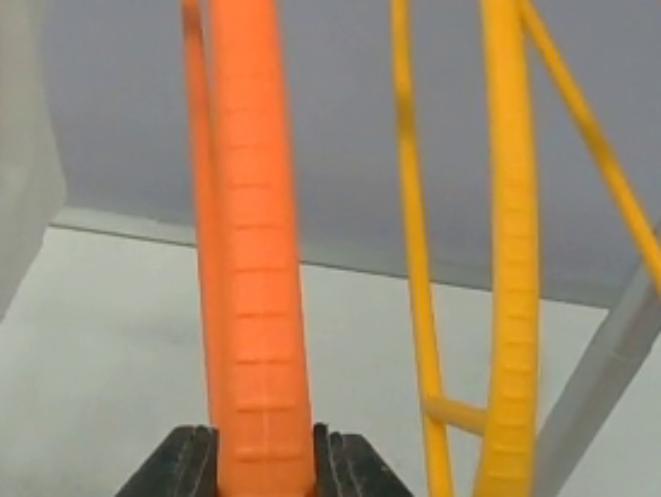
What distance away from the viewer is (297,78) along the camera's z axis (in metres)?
0.658

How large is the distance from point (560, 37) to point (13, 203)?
1.215 ft

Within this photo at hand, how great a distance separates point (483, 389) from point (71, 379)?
0.971 feet

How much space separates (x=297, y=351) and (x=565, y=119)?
0.596 m

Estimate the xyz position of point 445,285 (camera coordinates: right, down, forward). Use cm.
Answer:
(9.0, 3.0, 76.0)

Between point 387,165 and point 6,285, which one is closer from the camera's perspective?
point 6,285

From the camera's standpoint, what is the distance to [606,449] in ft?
2.235

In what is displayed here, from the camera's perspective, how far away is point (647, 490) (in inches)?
26.20

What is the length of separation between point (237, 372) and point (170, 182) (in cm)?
63.4

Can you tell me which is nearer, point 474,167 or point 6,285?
point 6,285

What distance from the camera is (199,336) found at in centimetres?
68.4

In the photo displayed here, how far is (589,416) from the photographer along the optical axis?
17.32 inches

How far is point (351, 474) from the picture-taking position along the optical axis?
0.378 feet

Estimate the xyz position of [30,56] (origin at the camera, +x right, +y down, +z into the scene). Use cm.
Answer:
(-13.8, -8.8, 43.5)

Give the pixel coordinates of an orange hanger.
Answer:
(240, 174)

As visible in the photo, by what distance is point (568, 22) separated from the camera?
0.628 meters

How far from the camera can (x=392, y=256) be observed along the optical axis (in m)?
0.764

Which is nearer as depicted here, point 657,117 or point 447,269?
point 657,117
